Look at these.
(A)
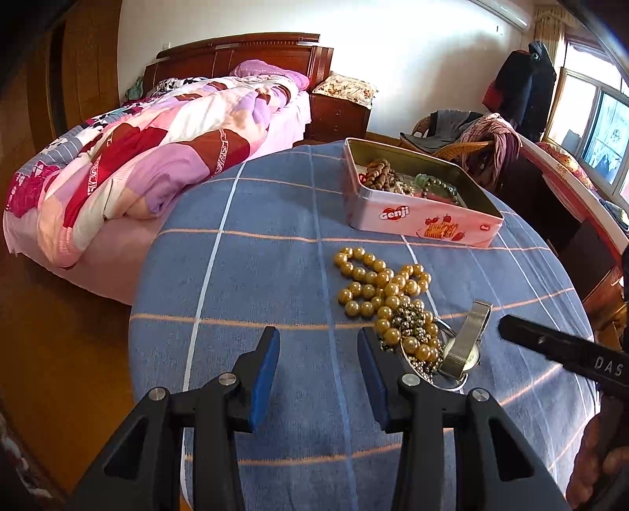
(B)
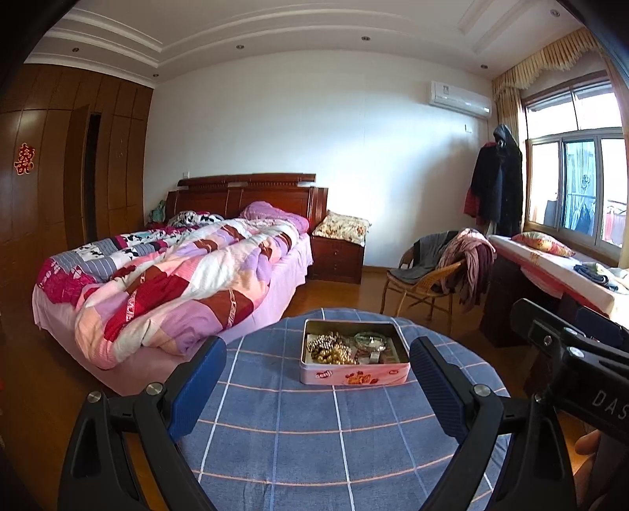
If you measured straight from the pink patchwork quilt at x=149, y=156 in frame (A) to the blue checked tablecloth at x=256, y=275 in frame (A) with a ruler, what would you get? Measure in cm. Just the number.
47.0
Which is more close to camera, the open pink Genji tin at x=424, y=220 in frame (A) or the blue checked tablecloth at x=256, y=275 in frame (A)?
blue checked tablecloth
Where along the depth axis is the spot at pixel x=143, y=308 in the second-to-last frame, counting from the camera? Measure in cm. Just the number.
14.2
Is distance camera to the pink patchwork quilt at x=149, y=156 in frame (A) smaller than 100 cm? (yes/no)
Yes
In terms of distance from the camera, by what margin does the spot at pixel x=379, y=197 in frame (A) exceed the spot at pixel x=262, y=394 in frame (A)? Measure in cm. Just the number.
13.4
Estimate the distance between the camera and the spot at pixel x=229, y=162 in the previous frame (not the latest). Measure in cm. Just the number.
54.6
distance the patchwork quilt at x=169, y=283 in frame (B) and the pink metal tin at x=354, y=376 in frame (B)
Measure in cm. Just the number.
81.5
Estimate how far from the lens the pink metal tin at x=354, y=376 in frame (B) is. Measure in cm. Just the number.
38.6
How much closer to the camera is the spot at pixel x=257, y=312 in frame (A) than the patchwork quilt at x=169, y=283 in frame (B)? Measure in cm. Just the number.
68.6
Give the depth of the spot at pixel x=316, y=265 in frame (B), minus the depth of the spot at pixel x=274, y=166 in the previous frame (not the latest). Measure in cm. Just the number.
213.0
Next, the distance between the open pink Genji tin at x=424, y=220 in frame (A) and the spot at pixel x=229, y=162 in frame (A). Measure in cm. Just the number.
51.2
